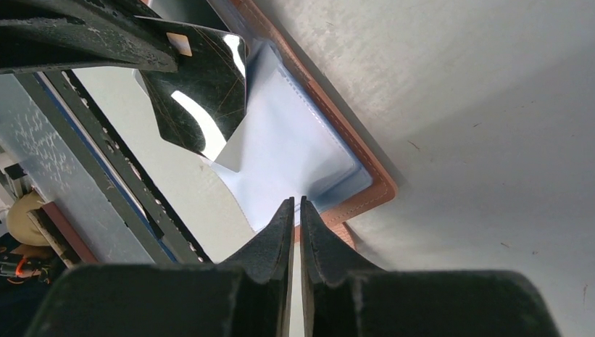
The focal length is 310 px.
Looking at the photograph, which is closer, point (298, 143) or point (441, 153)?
point (441, 153)

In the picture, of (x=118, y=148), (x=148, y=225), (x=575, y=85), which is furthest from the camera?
(x=148, y=225)

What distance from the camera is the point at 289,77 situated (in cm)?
12.5

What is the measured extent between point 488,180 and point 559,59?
0.04 m

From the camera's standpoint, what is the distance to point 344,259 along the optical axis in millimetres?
78

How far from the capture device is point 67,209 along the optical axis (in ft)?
1.82

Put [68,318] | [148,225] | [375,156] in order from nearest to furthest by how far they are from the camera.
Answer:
[68,318]
[375,156]
[148,225]

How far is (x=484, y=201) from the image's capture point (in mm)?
109

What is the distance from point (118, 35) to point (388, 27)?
0.316ft

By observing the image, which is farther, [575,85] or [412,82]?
[412,82]

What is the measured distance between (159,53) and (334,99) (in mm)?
72

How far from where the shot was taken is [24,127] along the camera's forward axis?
45.8 cm

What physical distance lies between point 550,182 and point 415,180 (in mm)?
42

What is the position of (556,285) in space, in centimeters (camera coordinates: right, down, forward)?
(9.1, 4.1, 10.8)

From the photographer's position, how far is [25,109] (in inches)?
15.99

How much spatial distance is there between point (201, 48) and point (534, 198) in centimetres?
13.1

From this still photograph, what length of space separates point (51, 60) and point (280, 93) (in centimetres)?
9.1

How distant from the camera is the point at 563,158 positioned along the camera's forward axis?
9.0 cm

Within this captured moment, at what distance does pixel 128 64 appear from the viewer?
0.13 metres

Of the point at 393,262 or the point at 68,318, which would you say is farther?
the point at 393,262

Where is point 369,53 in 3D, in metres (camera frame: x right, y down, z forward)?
(0.025, -0.040, 0.109)

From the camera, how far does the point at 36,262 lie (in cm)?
72.0

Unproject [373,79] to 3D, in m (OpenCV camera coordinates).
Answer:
(0.028, -0.032, 0.113)
